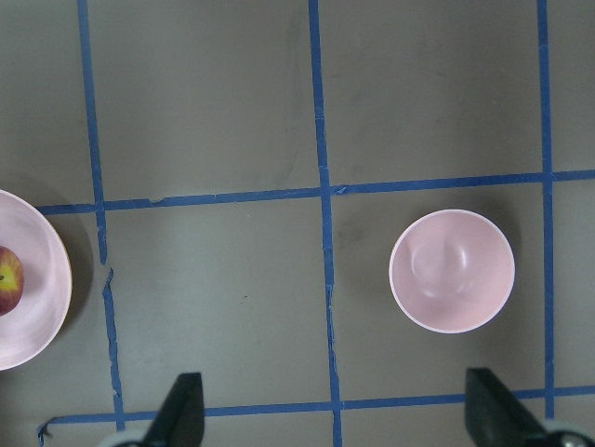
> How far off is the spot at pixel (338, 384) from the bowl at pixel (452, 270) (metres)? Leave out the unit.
0.175
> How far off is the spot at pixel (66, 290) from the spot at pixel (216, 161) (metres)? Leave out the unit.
0.203
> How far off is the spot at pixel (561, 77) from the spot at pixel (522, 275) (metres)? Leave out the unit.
0.209
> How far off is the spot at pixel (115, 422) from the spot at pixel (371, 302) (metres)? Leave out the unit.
0.315
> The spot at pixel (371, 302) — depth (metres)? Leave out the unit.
0.469
